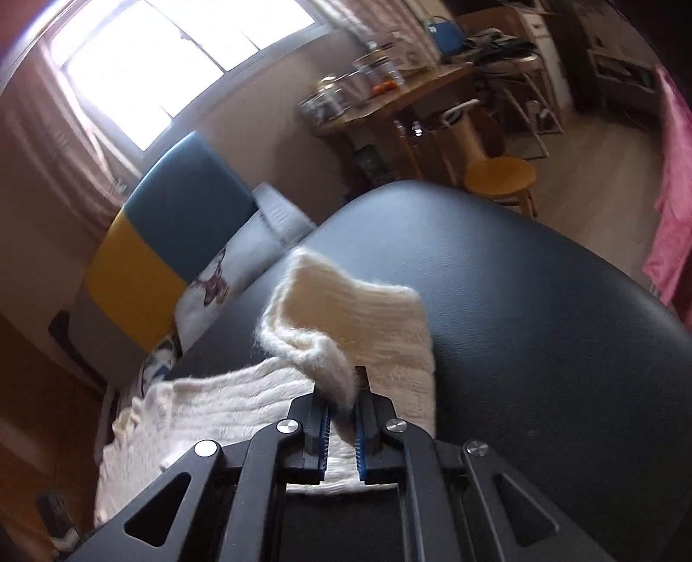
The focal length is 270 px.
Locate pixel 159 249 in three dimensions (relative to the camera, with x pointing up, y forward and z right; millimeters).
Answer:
(180, 748, -625)

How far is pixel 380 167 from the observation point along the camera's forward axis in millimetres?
999

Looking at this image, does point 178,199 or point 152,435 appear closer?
point 152,435

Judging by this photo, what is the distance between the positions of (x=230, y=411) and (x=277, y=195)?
0.549 meters

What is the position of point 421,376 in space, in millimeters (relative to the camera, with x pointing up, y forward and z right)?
(-41, 137, 44)

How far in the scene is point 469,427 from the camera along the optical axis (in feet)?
0.412

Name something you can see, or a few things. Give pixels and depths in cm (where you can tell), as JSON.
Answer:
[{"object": "round stool", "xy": [500, 173], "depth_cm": 63.7}, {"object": "sleeve", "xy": [359, 311]}, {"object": "cluttered wooden desk", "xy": [389, 91]}, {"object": "table", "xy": [519, 324], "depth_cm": 14.0}]

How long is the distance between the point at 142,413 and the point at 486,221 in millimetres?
580

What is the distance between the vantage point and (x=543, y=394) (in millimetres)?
109

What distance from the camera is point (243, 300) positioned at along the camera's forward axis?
1.224ft

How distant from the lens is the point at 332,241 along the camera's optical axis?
0.322 meters

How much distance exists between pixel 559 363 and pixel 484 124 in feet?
3.218

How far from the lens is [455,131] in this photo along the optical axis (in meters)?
0.637

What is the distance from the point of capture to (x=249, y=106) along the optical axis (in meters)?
0.830

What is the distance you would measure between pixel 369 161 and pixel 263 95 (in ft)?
1.792

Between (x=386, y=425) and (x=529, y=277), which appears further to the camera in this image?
(x=529, y=277)

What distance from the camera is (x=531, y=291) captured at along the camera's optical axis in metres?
0.146

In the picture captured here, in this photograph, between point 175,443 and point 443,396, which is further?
point 175,443
